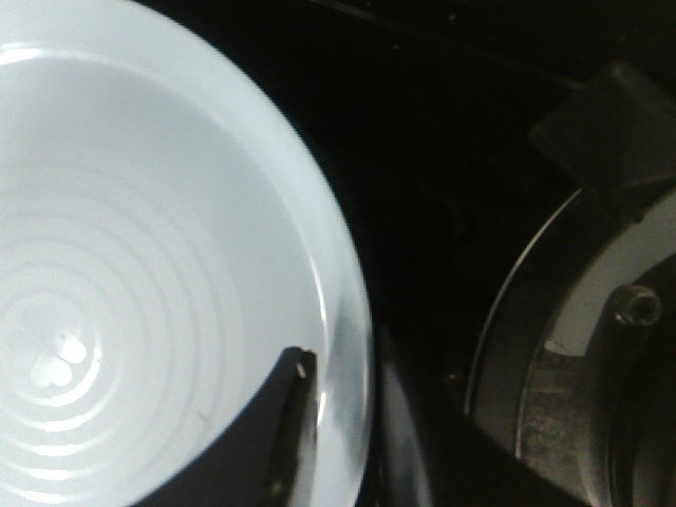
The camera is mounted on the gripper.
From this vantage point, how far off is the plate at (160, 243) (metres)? About 0.138 m
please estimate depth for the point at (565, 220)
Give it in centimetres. About 12.4 cm
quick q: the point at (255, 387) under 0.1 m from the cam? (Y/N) N
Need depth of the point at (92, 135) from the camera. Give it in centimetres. About 13.7 cm
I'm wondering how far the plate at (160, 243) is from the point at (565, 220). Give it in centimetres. About 10.2 cm
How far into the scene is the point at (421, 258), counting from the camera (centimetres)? About 13.8 cm
